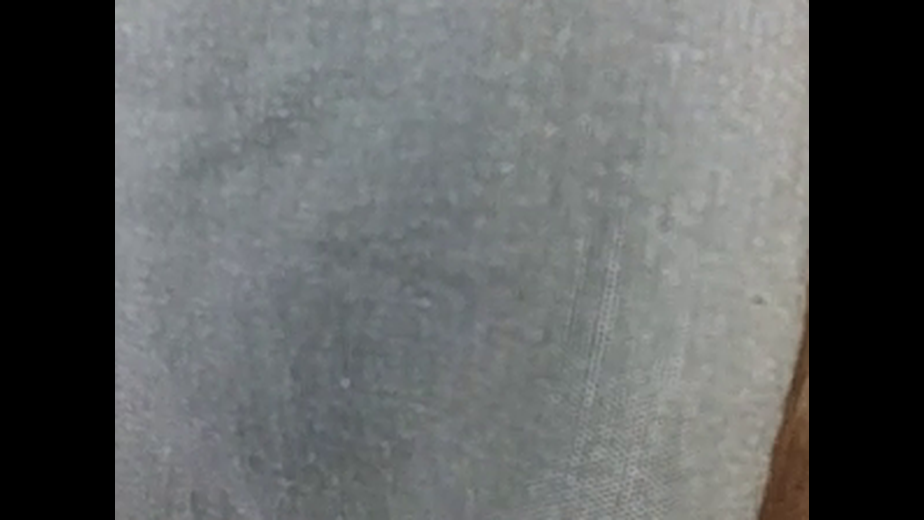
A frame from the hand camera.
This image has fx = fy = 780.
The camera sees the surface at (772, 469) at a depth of 95 millimetres.
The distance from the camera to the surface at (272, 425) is 113 millimetres.
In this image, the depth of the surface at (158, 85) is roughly 135 millimetres.
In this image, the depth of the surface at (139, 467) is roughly 120 millimetres.
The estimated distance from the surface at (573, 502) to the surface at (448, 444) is 19 millimetres.
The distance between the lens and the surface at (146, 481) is 119 millimetres.
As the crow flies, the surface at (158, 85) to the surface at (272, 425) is 67 millimetres.
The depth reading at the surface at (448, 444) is 99 millimetres.
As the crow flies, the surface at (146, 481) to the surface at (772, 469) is 97 millimetres.
